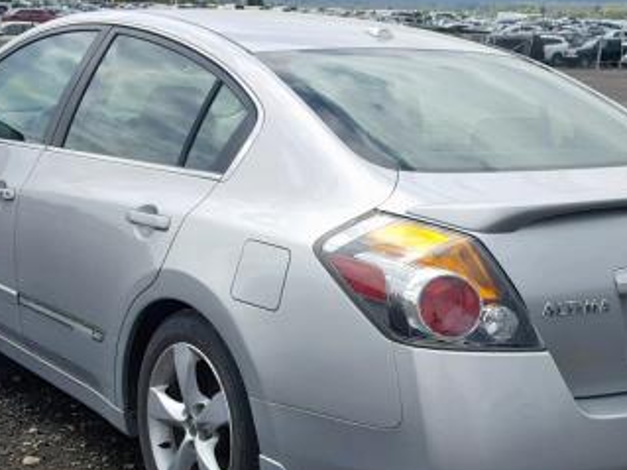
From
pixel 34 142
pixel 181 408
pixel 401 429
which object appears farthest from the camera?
pixel 34 142

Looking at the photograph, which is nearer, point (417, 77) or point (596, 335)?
point (596, 335)

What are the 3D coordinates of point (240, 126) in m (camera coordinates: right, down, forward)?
(-0.23, -0.34, 4.04)

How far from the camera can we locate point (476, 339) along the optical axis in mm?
3206

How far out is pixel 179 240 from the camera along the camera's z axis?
12.8 feet

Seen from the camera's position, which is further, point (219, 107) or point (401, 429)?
point (219, 107)

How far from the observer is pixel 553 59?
189 feet

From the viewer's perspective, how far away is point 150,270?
4.00m

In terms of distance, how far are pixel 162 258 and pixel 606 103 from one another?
1846 millimetres

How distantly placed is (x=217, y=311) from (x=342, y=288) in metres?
0.50

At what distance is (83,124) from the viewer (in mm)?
4763

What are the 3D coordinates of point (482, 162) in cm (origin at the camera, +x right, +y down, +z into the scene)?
(50, -21, 380)

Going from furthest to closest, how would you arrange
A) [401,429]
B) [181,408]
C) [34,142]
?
[34,142] → [181,408] → [401,429]

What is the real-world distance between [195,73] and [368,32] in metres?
0.80

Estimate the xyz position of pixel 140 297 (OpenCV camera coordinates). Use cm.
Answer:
(-54, 20, 405)

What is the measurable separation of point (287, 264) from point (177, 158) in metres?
0.88

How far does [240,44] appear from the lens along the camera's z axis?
4.35 metres

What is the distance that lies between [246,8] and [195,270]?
5.96ft

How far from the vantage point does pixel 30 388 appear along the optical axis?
18.4 ft

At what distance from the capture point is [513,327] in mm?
3222

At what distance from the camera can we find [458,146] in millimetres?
3887

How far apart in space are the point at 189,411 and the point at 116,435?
119cm
